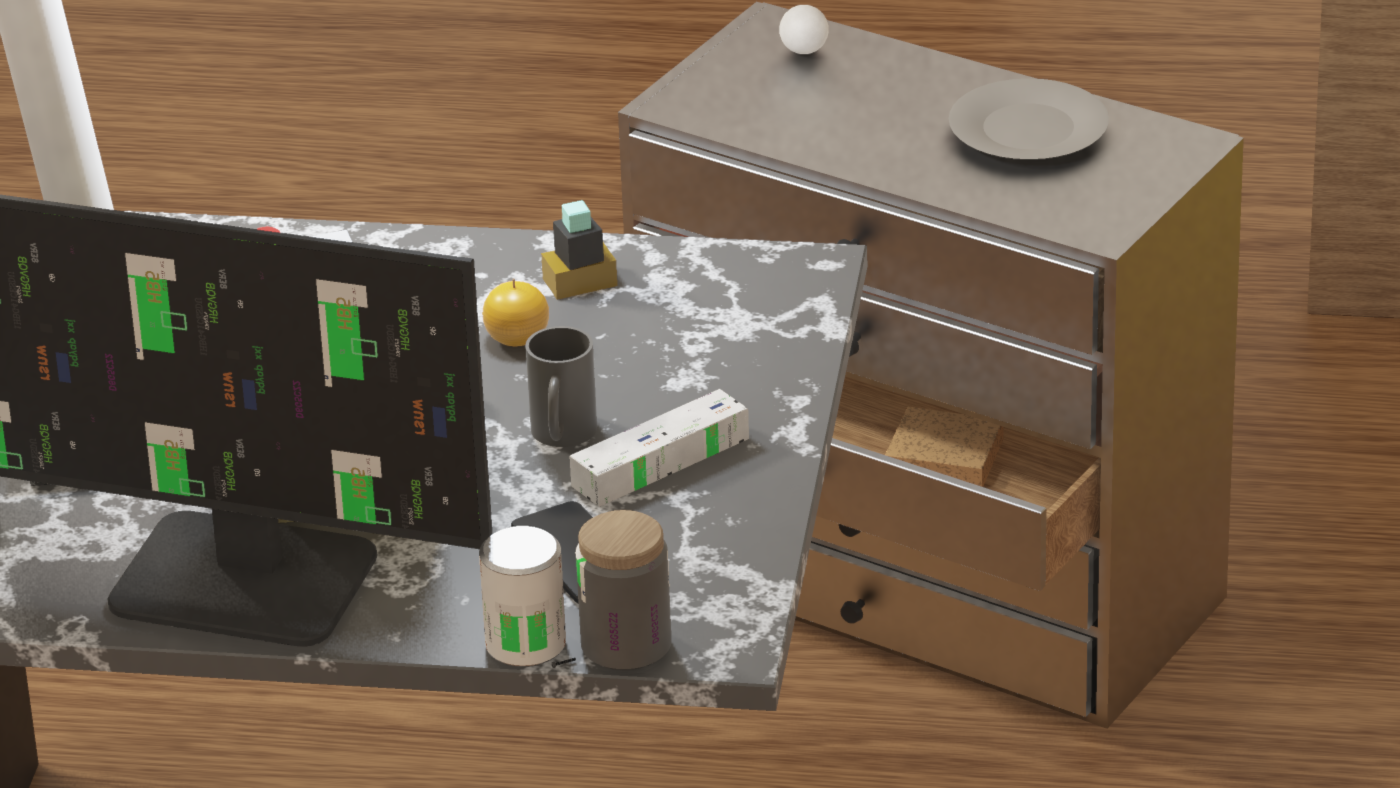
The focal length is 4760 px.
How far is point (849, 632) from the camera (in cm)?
560.8
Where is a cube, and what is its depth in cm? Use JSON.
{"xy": [578, 245], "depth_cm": 482.6}
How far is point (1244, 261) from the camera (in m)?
6.302
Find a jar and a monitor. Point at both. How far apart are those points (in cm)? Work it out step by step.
Jar: pixel (623, 590), depth ≈ 426.5 cm
Monitor: pixel (243, 404), depth ≈ 433.5 cm
Gap across the image ≈ 38.5 cm
Depth gap = 433.5 − 426.5 = 7.0 cm
Distance = √(gap across the image² + depth gap²) = √(38.5² + 7.0²) = 39.1 cm
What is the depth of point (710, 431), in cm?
458.9
